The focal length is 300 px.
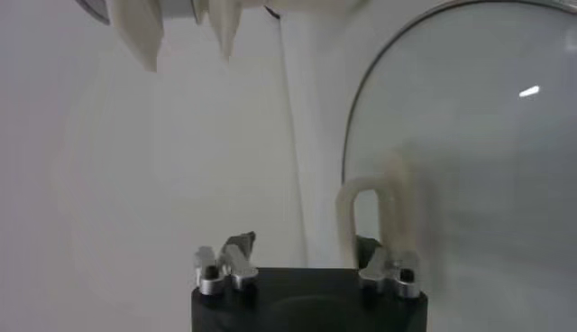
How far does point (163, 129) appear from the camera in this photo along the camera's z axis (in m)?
0.504

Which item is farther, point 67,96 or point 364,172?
point 67,96

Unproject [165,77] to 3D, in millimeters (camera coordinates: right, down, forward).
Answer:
(-213, -154, 505)

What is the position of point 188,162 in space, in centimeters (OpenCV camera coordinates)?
(-17.5, -0.8, 51.2)

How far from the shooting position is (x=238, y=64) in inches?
20.87

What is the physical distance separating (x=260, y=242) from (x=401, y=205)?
327mm

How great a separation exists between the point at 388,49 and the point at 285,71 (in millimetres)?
320

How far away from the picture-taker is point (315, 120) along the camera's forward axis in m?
0.426

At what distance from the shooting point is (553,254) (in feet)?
0.456

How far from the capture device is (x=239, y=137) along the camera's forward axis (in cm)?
53.0

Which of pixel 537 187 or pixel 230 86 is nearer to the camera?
pixel 537 187

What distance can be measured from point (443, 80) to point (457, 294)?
0.468 ft

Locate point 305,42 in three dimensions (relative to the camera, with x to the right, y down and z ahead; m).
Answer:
(0.022, -0.177, 0.421)

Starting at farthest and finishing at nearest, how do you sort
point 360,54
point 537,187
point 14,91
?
1. point 14,91
2. point 360,54
3. point 537,187

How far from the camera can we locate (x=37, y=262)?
46.5cm

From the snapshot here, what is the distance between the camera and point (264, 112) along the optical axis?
1.766 ft

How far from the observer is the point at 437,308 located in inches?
8.72

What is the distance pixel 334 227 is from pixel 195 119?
0.988ft

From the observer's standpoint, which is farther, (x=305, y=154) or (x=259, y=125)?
(x=259, y=125)

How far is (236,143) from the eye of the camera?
0.528m

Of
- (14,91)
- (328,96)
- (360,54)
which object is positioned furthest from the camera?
(14,91)

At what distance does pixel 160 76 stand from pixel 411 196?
447mm

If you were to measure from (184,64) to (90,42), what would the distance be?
0.149 m
